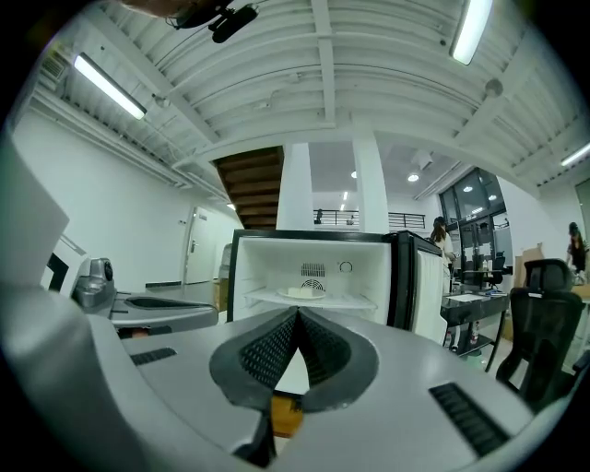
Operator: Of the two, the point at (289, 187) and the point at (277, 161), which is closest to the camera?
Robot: the point at (289, 187)
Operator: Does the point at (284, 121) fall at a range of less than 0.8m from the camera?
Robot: no
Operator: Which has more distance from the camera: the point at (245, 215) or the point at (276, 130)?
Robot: the point at (245, 215)
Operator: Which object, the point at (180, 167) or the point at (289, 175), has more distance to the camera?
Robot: the point at (180, 167)
